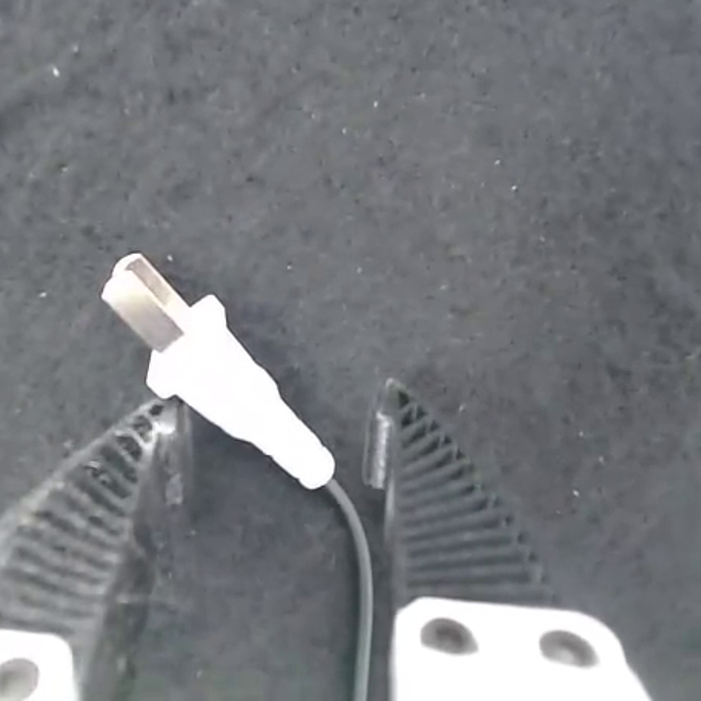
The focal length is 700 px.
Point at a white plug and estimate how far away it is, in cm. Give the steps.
Pixel: (199, 363)
Opposite edges: (122, 259), (263, 452)
Apparent size = √((263 − 122)² + (452 − 259)²) = 239 px
Real size ≈ 4.2 cm
Distance from the camera = focal length × real size / apparent size = 700 × 4.2 / 239 = 12.3 cm
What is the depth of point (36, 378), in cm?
12.7
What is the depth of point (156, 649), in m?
0.132
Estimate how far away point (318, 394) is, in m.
0.133
